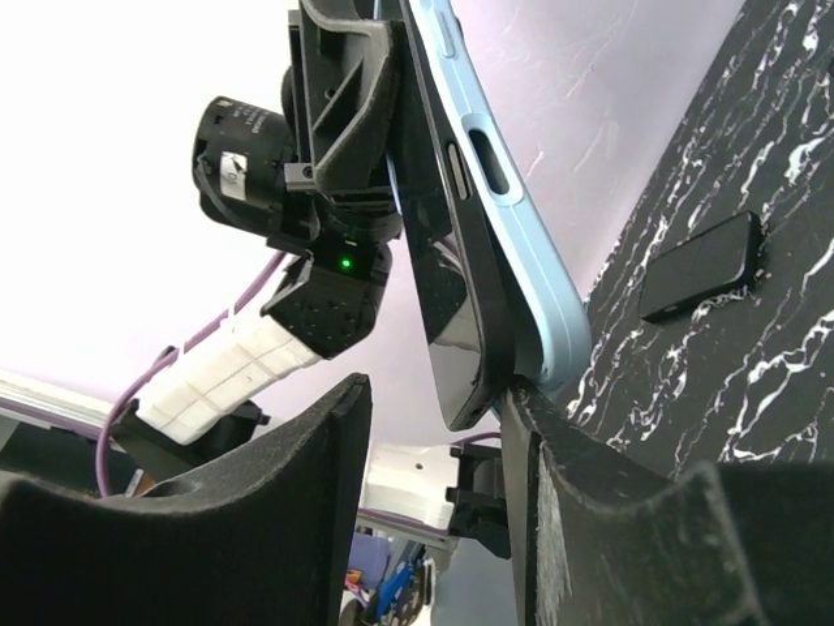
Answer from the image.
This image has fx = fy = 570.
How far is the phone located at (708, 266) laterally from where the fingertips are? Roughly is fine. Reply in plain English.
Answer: 24 centimeters right, more or less.
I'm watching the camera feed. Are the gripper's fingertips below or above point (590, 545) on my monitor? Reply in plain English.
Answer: In the photo, the gripper's fingertips are above point (590, 545).
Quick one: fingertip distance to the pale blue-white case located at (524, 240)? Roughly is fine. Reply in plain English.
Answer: 5 centimeters away.
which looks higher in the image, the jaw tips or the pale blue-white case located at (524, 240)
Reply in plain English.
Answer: The pale blue-white case located at (524, 240) is higher in the image.
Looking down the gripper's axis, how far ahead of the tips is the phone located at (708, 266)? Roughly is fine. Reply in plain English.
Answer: 29 centimeters forward.
